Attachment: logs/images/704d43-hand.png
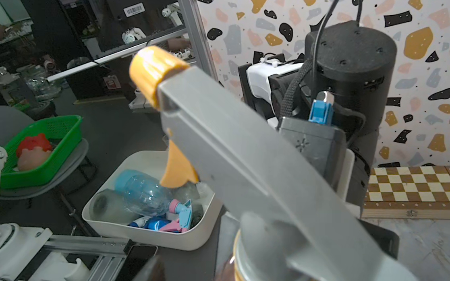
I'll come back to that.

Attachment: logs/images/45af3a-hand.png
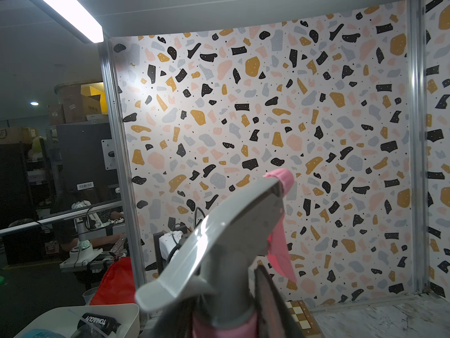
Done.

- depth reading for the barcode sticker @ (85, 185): 0.712m.
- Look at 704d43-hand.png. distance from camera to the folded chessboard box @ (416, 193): 0.581m.
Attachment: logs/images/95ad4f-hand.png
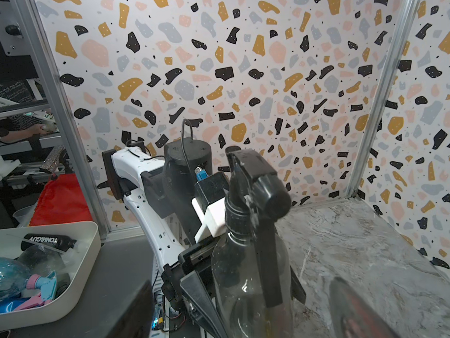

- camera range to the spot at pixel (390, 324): 0.527m.
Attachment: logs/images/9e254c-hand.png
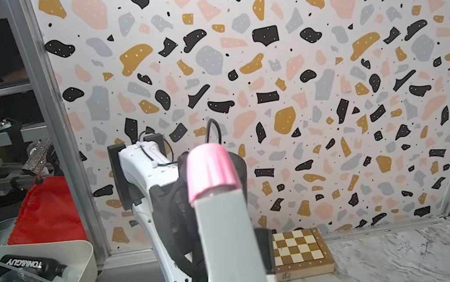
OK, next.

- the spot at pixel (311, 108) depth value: 0.702m.
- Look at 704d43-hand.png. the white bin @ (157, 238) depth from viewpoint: 0.662m.
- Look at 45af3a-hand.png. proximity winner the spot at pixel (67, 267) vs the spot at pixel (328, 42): The spot at pixel (328, 42).
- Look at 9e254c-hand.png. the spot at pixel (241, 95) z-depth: 0.676m.
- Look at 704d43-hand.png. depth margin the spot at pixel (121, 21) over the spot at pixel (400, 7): 0.207m.
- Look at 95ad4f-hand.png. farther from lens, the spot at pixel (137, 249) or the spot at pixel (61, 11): The spot at pixel (137, 249).
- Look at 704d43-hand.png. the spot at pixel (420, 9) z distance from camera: 0.502m.
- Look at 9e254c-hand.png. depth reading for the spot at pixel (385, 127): 0.736m.
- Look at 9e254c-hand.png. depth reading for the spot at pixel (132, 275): 0.702m.
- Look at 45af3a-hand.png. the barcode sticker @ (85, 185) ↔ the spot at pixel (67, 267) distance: 0.674m.
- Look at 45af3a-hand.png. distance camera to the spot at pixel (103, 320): 0.617m.
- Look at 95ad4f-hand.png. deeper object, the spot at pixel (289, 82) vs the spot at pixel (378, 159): The spot at pixel (378, 159).
